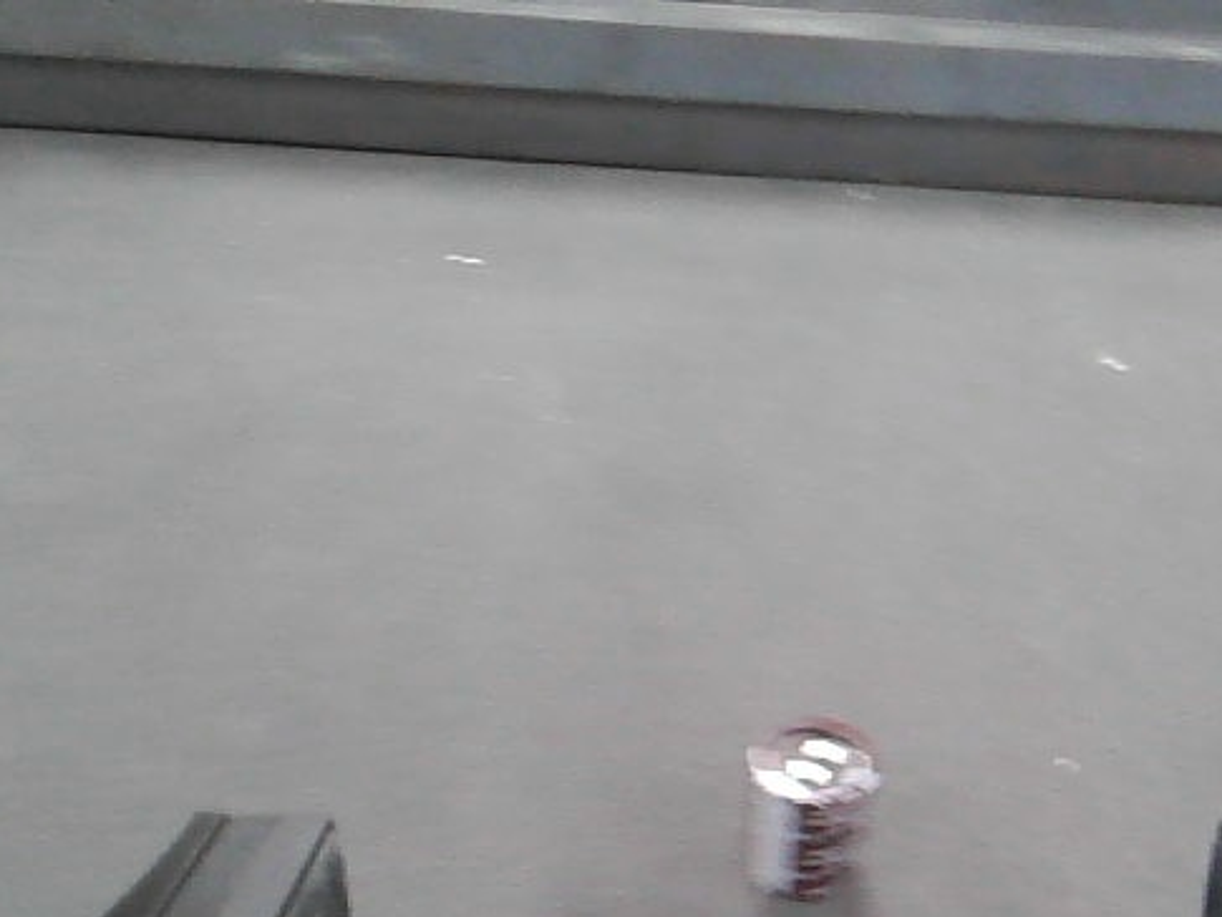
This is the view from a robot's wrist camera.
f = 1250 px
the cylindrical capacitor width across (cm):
3.2
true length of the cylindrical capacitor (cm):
4.9
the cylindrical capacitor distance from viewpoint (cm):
33.6
